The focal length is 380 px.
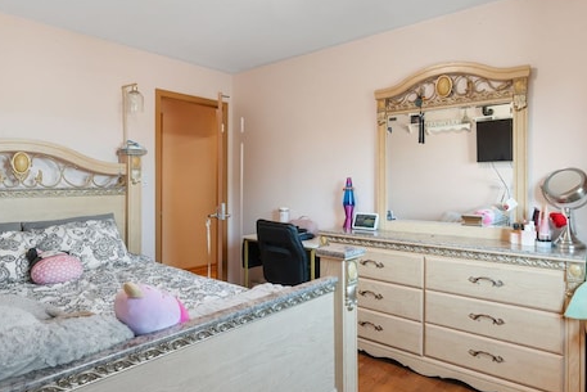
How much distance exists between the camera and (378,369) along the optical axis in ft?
8.54

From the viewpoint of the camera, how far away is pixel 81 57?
2944 millimetres

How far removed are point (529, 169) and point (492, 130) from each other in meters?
0.33

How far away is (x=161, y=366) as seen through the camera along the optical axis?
1091 millimetres

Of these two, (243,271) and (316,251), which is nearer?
(316,251)

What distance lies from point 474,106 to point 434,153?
41 cm

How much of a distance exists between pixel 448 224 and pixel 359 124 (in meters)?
1.07

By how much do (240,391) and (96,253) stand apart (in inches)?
66.7

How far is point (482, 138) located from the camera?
2668mm

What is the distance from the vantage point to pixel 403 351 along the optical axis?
2.59 m

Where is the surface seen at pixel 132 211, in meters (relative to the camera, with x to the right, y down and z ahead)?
(-1.37, 0.13, 3.19)

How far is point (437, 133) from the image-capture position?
2.85 meters

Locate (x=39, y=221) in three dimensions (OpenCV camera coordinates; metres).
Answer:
(-1.81, 0.18, 2.64)

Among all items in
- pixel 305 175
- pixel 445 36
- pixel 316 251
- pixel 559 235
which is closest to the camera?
pixel 316 251

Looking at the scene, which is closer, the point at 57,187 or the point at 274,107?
the point at 57,187

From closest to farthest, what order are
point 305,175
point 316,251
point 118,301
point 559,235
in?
point 118,301 → point 316,251 → point 559,235 → point 305,175

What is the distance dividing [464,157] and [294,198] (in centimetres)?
154

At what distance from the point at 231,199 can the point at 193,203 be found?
973 mm

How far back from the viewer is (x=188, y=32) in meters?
2.96

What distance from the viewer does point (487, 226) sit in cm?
263

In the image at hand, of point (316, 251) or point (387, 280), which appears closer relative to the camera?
point (316, 251)

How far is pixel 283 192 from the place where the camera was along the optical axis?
379cm

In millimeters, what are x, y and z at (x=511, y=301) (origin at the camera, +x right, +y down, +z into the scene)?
(1192, 576, 2206)
